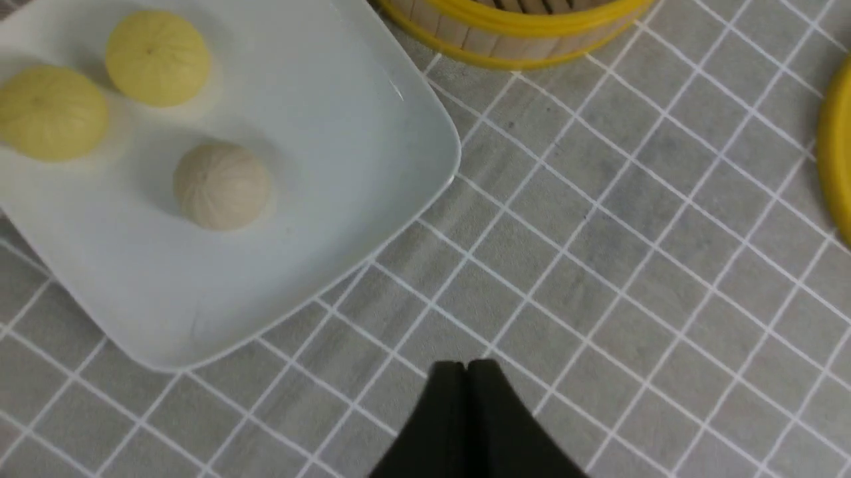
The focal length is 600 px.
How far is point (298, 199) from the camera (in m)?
0.378
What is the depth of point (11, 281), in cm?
36.1
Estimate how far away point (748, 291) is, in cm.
40.6
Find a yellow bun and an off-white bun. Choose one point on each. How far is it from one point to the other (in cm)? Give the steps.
Yellow bun: at (157, 55), depth ≈ 33.7 cm
Off-white bun: at (223, 184), depth ≈ 33.8 cm
Difference across the image ≈ 8.0 cm
Depth difference = 33.8 − 33.7 = 0.1 cm
Distance = √(difference across the image² + depth difference²) = √(8.0² + 0.1²) = 8.0 cm
